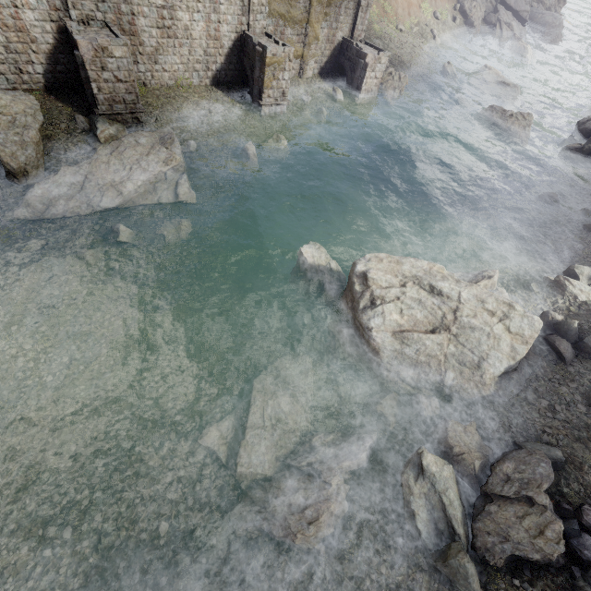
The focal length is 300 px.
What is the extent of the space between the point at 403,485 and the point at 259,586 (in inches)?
173

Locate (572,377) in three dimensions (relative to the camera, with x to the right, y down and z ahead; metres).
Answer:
(9.95, 2.94, 10.63)

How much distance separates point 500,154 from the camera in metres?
23.9

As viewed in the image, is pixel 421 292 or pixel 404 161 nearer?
pixel 421 292

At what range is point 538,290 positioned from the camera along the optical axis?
13.8 meters

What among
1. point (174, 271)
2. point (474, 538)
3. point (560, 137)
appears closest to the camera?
point (474, 538)

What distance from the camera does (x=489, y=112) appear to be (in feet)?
85.3

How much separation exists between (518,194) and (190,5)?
77.5ft

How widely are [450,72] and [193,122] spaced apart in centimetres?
2927

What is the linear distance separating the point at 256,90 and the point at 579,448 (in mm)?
24110

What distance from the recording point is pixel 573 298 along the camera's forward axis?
1318cm

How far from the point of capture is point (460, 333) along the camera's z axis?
10250 mm

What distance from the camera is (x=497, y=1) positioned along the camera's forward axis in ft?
149

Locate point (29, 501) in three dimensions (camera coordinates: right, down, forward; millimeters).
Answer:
(-7072, 5478, 7844)

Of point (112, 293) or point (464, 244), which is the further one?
point (464, 244)

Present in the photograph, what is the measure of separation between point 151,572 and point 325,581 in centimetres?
428

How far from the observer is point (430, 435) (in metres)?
9.55

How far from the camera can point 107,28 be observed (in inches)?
594

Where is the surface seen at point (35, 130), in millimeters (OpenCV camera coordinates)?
(-11415, -7238, 12977)

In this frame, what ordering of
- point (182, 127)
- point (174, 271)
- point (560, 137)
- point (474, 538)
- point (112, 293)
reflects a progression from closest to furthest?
point (474, 538)
point (112, 293)
point (174, 271)
point (182, 127)
point (560, 137)

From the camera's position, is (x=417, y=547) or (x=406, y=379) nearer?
(x=417, y=547)

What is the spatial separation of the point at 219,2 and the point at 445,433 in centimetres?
2490

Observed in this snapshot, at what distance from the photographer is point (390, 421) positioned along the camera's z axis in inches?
395
